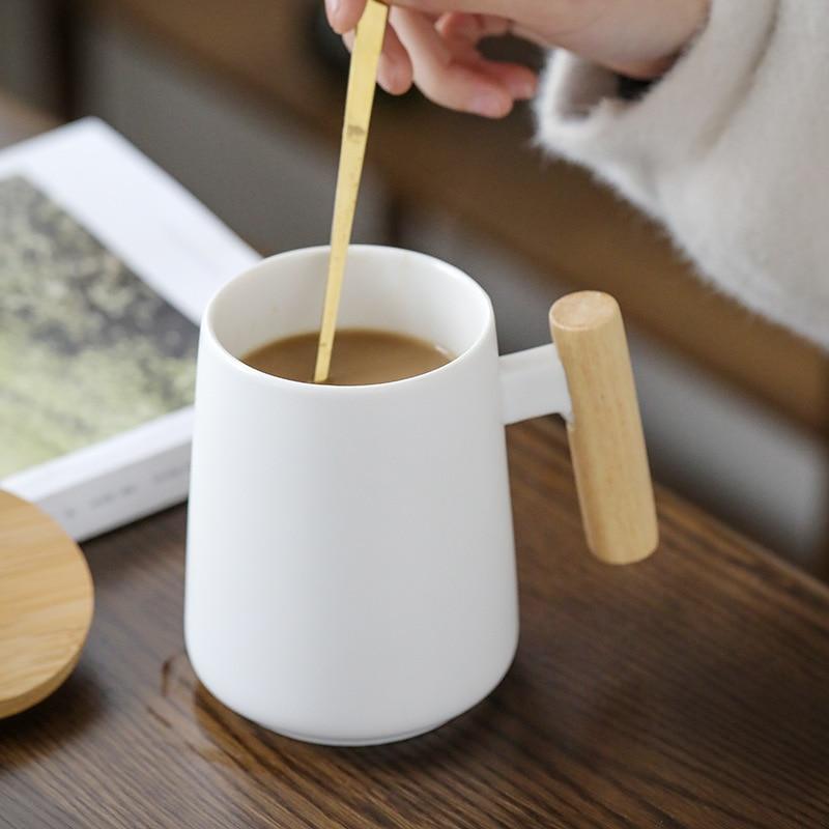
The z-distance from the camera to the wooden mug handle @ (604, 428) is 60.6cm.
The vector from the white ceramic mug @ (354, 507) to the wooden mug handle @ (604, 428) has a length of 8.2cm.
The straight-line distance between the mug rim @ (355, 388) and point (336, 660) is 8.2cm.
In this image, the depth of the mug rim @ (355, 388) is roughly 55.9cm.
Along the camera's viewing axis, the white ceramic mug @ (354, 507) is 57.1cm out.
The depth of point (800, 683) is 64.7cm.
